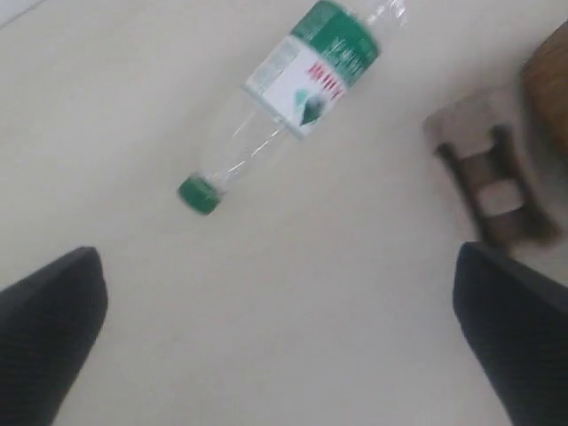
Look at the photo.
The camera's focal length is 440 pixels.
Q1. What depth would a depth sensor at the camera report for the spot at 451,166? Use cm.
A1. Somewhere near 30.9 centimeters.

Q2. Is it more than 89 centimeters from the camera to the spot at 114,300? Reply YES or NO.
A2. NO

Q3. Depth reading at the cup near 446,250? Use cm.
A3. No cup in view, so I can't say.

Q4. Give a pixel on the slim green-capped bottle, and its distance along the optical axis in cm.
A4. 303,80, 31.2 centimeters

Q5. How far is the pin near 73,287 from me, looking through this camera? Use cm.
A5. I don't see any pin in this image.

